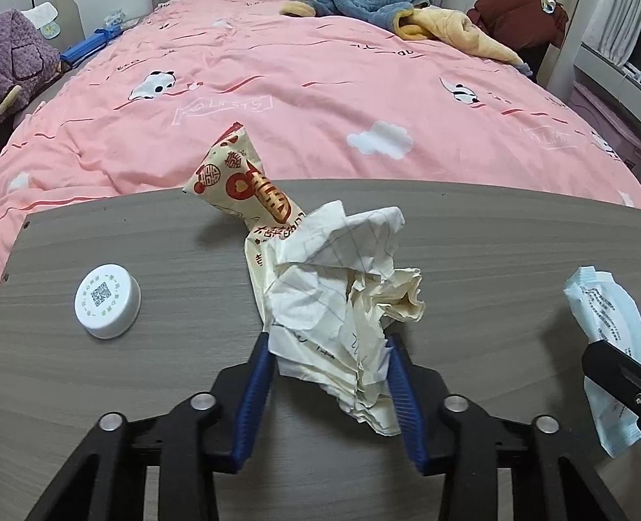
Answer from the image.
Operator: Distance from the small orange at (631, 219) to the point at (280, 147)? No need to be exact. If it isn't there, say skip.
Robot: skip
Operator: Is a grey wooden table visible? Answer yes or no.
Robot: Yes
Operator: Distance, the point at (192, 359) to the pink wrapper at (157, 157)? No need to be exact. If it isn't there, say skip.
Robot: skip
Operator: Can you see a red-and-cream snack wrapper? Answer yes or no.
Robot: Yes
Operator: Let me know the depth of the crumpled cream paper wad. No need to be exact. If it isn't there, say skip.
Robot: Approximately 107 mm
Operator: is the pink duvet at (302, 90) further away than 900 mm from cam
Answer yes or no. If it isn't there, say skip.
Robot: No
